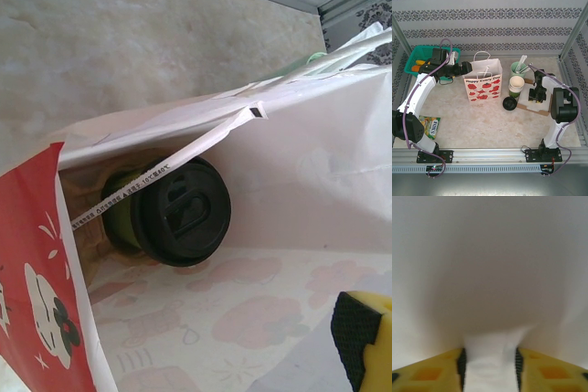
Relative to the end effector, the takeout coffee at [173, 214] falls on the right.
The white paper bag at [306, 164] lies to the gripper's right.
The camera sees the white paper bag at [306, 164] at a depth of 257 mm.
